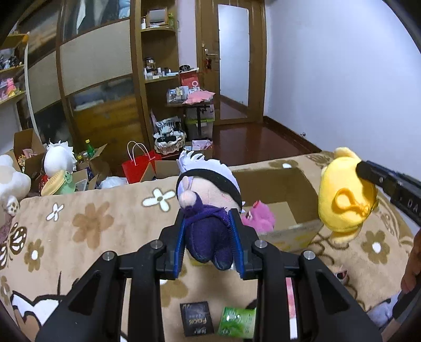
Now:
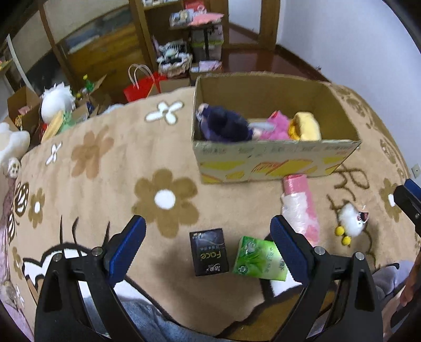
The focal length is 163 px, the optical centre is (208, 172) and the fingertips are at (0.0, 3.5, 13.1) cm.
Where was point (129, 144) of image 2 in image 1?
[127, 224]
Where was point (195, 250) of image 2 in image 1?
[184, 317]
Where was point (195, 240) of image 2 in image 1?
[185, 309]
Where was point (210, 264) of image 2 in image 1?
[197, 327]
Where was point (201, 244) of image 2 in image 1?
[190, 313]
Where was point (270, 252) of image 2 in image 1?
[248, 317]
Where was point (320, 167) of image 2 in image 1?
[294, 244]
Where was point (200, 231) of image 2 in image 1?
[188, 303]
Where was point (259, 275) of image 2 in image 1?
[240, 335]
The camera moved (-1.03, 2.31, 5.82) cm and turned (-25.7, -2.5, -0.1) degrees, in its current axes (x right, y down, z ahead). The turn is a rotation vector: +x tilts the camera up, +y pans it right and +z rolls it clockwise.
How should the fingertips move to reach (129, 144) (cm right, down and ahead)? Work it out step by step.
Same point in image 1: (127, 224)
Lens distortion: too large to triangulate
Estimated depth ≈ 31.1 cm
Right of the camera ≈ -16.7 cm
Down from the camera ≈ -5.8 cm
From the fingertips = (right, down, depth) − fingertips = (-16.7, -5.8, 31.1) − (0.0, 3.5, 13.1) = (-16.7, -9.3, 18.0) cm
Is that point where the fingertips would close? no
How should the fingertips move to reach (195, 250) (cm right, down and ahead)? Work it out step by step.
Same point in image 1: (184, 317)
Lens distortion: too large to triangulate
Estimated depth ≈ 19.6 cm
Right of the camera ≈ -1.8 cm
Down from the camera ≈ 10.3 cm
From the fingertips = (right, down, depth) − fingertips = (-1.8, 10.3, 19.6) − (0.0, 3.5, 13.1) = (-1.8, 6.8, 6.5) cm
Is that point where the fingertips would close? no
